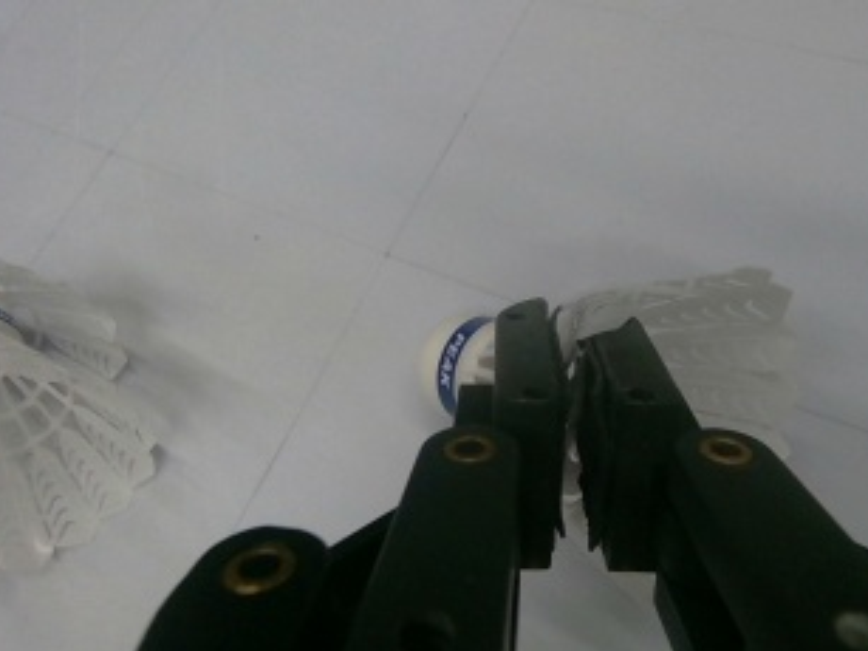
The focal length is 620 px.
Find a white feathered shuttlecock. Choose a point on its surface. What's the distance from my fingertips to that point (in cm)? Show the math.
Where the fingertips would meet: pixel (562, 375), depth ≈ 11.2 cm
White feathered shuttlecock: pixel (32, 442), depth ≈ 18.0 cm
Forward = object depth - fingertip depth = 18.0 - 11.2 = 6.8 cm
Right of the fingertips ≈ -15.1 cm
Down from the fingertips ≈ 2.4 cm
Distance = √(forward² + right² + down²) = √(6.8² + (-15.1)² + 2.4²) = 16.7 cm
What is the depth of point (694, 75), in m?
0.18
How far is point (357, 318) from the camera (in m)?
0.17
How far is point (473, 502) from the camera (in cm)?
6.4
